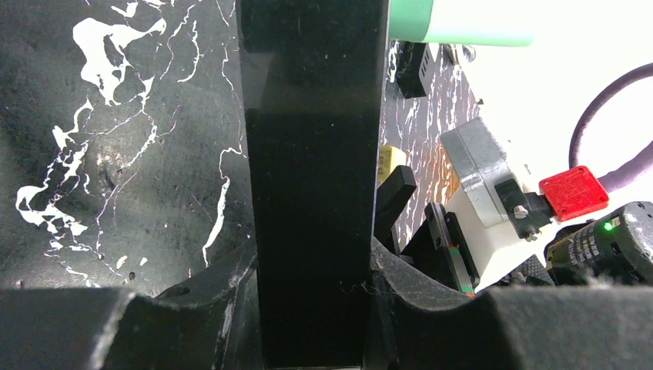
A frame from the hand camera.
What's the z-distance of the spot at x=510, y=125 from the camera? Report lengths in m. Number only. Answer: 0.895
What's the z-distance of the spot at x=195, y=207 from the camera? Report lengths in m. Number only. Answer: 0.207
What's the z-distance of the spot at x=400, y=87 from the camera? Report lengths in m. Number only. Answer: 0.454
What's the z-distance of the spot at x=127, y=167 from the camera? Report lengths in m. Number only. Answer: 0.174
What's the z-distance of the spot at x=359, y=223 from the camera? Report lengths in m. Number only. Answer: 0.088
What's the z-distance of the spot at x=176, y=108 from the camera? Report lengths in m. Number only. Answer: 0.194
